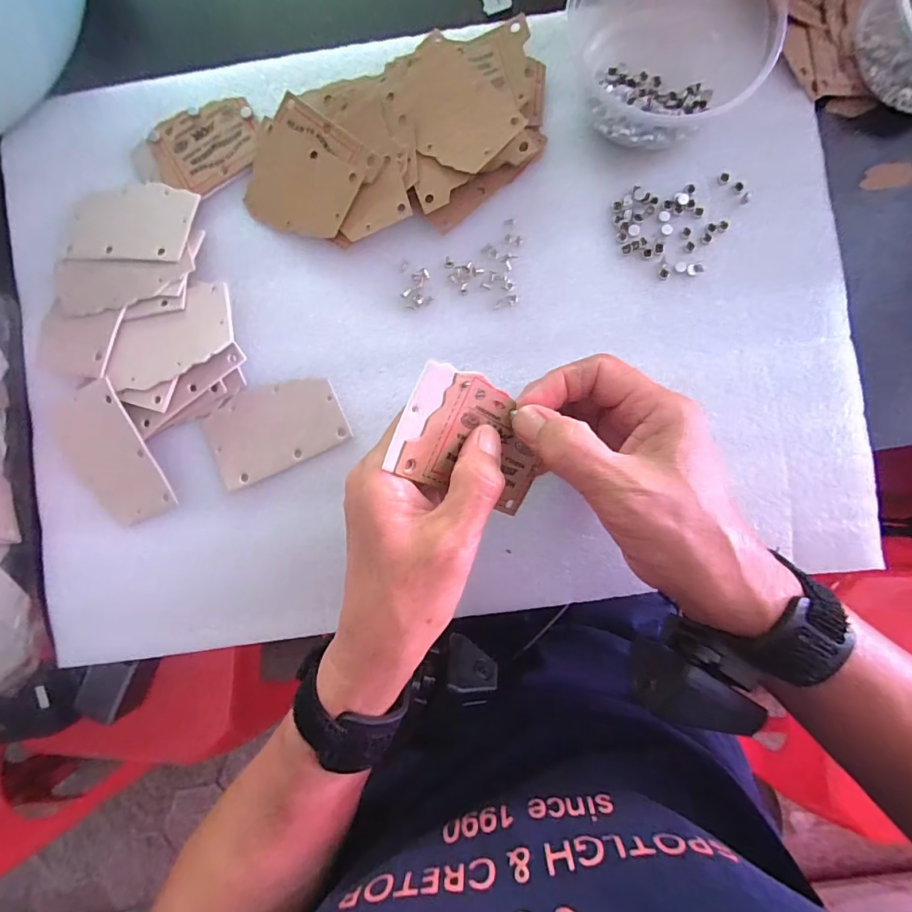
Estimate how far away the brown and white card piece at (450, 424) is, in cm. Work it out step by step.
Edge pixels: (398, 419), (540, 473)
Physical span ≈ 7.2 cm
Span in pixels = √((540 - 398)² + (473 - 419)²) = 152 px
Focal length ≈ 450 px
Distance = focal length × physical span / span in pixels = 450 × 7.2 / 152 = 21.3 cm
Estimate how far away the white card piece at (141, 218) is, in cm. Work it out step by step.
Edge pixels: (71, 219), (193, 223)
Physical span ≈ 7.7 cm
Span in pixels = √((193 - 71)² + (223 - 219)²) = 122 px
Distance = focal length × physical span / span in pixels = 450 × 7.7 / 122 = 28.4 cm
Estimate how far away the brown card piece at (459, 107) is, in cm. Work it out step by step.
Edge pixels: (411, 54), (508, 144)
Physical span ≈ 7.8 cm
Span in pixels = √((508 - 411)² + (144 - 54)²) = 132 px
Distance = focal length × physical span / span in pixels = 450 × 7.8 / 132 = 26.6 cm
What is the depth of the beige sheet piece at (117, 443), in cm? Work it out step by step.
Edge pixels: (78, 388), (155, 517)
Physical span ≈ 9.3 cm
Span in pixels = √((155 - 78)² + (517 - 388)²) = 150 px
Distance = focal length × physical span / span in pixels = 450 × 9.3 / 150 = 27.9 cm
